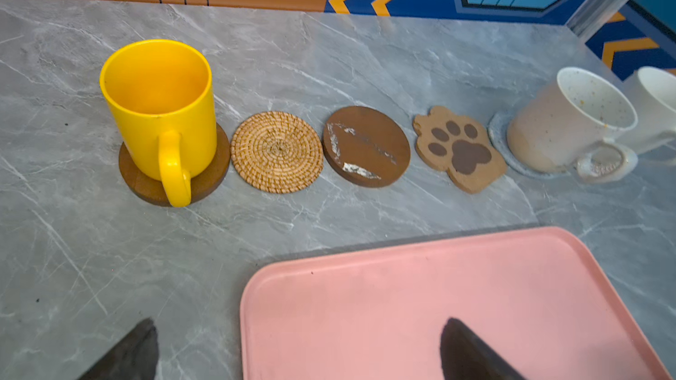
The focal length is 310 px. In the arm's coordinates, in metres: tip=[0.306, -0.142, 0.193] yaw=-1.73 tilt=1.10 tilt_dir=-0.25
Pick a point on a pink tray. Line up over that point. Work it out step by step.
Pink tray: pixel (394, 321)
Going straight down, the gripper lands at: (253, 377)
Offset right in the image ≈ 0.122 m
Offset up in the image ≈ 0.040 m
Image right, in the arm's axes = (cos(yaw), sin(yaw)) = (cos(-1.73), sin(-1.73)) = (-0.159, -0.987)
Image up, in the arm's axes = (-sin(yaw), cos(yaw)) = (0.987, -0.159)
Move = offset right × image right + offset up × image up = 0.122 × (-0.159, -0.987) + 0.040 × (0.987, -0.159) = (0.020, -0.127) m
New position = tip + move = (0.306, -0.142) + (0.020, -0.127) = (0.326, -0.269) m
Length of the move = √(0.020² + (-0.127)²) = 0.129 m
Lined up before the move (within 0.02 m)? 0.129 ≥ 0.02, so no
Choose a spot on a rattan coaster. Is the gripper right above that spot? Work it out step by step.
Rattan coaster: pixel (276, 152)
Going straight down, the gripper lands at: (253, 377)
Offset right in the image ≈ 0.009 m
Offset up in the image ≈ 0.201 m
Image right, in the arm's axes = (cos(yaw), sin(yaw)) = (cos(-1.73), sin(-1.73)) = (-0.159, -0.987)
Image up, in the arm's axes = (-sin(yaw), cos(yaw)) = (0.987, -0.159)
Move = offset right × image right + offset up × image up = 0.009 × (-0.159, -0.987) + 0.201 × (0.987, -0.159) = (0.197, -0.041) m
New position = tip + move = (0.306, -0.142) + (0.197, -0.041) = (0.503, -0.183) m
Length of the move = √(0.197² + (-0.041)²) = 0.201 m
Lined up (within 0.02 m)? 0.201 ≥ 0.02, so no
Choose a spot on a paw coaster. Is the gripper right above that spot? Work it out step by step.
Paw coaster: pixel (460, 148)
Going straight down, the gripper lands at: (253, 377)
Offset right in the image ≈ 0.248 m
Offset up in the image ≈ 0.233 m
Image right, in the arm's axes = (cos(yaw), sin(yaw)) = (cos(-1.73), sin(-1.73)) = (-0.159, -0.987)
Image up, in the arm's axes = (-sin(yaw), cos(yaw)) = (0.987, -0.159)
Move = offset right × image right + offset up × image up = 0.248 × (-0.159, -0.987) + 0.233 × (0.987, -0.159) = (0.191, -0.282) m
New position = tip + move = (0.306, -0.142) + (0.191, -0.282) = (0.497, -0.424) m
Length of the move = √(0.191² + (-0.282)²) = 0.341 m
Lined up (within 0.02 m)? 0.341 ≥ 0.02, so no
